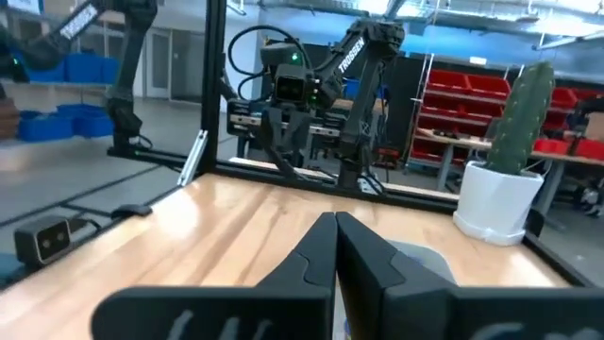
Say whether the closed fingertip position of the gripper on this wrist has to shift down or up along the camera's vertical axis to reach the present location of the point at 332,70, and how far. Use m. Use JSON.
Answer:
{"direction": "up", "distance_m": 0.211}

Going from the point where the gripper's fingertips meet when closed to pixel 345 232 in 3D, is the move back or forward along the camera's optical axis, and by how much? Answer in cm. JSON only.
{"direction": "back", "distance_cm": 2.3}

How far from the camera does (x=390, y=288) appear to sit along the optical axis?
0.188 ft

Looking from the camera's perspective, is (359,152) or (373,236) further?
(359,152)

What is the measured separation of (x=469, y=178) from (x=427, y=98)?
372.1cm

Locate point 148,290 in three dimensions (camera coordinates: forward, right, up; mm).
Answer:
(35, -18, -14)

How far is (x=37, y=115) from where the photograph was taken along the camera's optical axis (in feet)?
10.88

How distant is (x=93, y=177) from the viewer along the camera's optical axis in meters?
2.75

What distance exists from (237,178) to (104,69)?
3.56m

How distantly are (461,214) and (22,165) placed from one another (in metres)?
3.61

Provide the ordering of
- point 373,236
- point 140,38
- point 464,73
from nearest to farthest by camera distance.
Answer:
point 373,236
point 140,38
point 464,73

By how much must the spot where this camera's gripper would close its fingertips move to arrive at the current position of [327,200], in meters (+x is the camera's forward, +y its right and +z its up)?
(0.583, 0.041, -0.046)

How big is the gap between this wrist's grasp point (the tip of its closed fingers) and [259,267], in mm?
334

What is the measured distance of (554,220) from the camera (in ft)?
10.53

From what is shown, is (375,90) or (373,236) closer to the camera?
(373,236)

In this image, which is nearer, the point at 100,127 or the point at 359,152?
the point at 359,152

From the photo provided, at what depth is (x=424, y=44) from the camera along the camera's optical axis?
14.829 ft

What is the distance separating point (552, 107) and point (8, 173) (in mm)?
5662

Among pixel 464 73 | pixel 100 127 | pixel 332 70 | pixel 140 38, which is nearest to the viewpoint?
pixel 332 70

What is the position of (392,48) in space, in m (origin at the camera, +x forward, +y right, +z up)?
(0.685, 0.198, 0.278)

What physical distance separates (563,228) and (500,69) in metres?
2.05

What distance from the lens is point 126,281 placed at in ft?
1.17

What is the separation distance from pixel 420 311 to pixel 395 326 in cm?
1.1

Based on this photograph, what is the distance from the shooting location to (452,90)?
12.563 ft

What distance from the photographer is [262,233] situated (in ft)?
1.67

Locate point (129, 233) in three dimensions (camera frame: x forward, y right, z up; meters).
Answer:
(0.454, -0.261, -0.092)

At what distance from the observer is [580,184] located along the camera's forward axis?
11.296 ft
